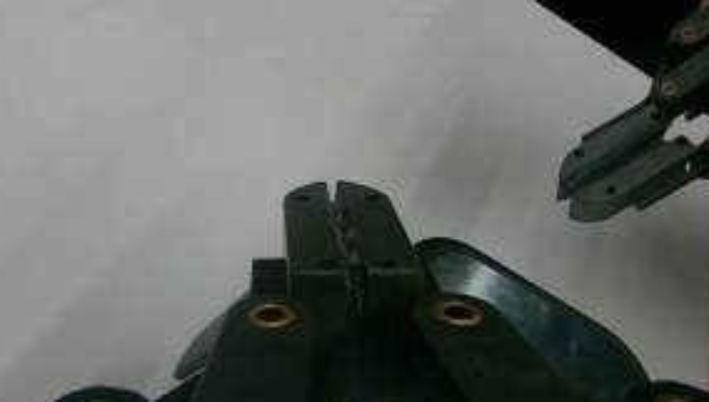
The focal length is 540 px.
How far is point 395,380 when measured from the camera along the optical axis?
8.5cm

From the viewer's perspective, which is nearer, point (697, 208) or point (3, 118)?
point (3, 118)

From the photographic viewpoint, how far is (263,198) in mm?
232

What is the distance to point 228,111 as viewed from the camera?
0.826ft

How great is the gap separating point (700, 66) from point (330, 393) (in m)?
0.18

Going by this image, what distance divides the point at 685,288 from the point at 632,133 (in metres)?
0.17

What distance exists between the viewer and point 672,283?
0.32 metres

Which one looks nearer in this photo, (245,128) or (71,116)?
(71,116)

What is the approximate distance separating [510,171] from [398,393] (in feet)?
0.82

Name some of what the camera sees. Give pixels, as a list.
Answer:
- glossy black lid (528, 318)

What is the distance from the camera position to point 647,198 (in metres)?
0.20

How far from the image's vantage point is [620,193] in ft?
0.65

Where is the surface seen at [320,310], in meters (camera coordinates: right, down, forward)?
(-0.005, 0.017, 0.083)

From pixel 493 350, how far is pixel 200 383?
1.43 inches

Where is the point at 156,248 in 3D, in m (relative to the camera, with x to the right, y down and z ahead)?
(-0.075, 0.018, 0.196)

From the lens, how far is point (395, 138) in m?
0.29

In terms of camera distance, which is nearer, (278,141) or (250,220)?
(250,220)

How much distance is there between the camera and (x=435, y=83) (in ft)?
1.11
